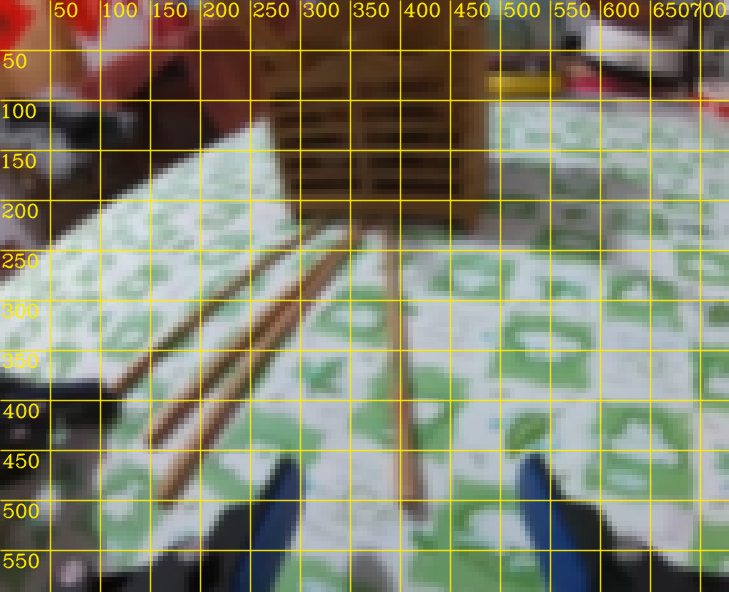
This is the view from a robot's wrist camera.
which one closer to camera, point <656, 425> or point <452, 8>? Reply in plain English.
Point <656, 425> is in front.
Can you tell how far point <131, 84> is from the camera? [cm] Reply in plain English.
Somewhere near 158.0 cm.
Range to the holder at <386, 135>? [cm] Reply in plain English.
It's 26.6 cm away.
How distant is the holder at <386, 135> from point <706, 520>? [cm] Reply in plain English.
Approximately 26.5 cm.
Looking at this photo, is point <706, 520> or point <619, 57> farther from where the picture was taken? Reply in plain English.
Point <619, 57>, I'd say.
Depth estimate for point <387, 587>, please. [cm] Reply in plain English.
Roughly 11.3 cm from the viewpoint.
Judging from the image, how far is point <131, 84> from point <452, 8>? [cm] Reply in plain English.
About 191.0 cm.
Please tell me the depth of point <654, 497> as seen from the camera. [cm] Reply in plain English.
I'd say 11.4 cm.
